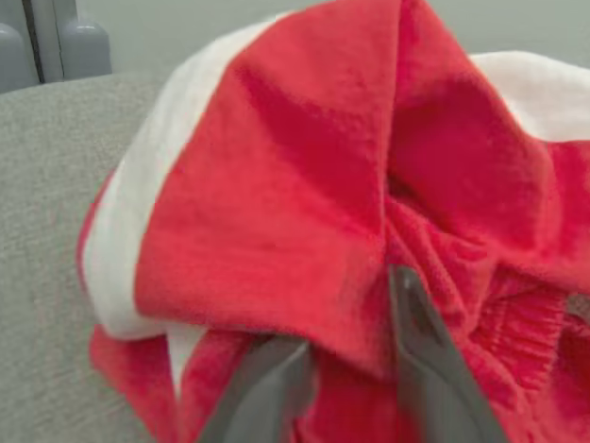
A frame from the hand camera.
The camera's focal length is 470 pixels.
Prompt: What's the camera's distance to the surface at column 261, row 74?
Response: From where the picture was taken, the surface at column 261, row 74 is about 9.6 cm away.

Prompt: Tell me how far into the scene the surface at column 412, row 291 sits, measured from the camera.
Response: The z-distance from the camera to the surface at column 412, row 291 is 8.5 cm.

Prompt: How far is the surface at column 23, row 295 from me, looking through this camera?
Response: The z-distance from the camera to the surface at column 23, row 295 is 14.4 cm.

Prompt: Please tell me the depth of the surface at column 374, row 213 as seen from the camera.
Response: In this image, the depth of the surface at column 374, row 213 is roughly 9.4 cm.

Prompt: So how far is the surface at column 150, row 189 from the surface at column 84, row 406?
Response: The distance from the surface at column 150, row 189 to the surface at column 84, row 406 is 6.8 cm.

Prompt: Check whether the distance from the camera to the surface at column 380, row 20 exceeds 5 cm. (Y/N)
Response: Y

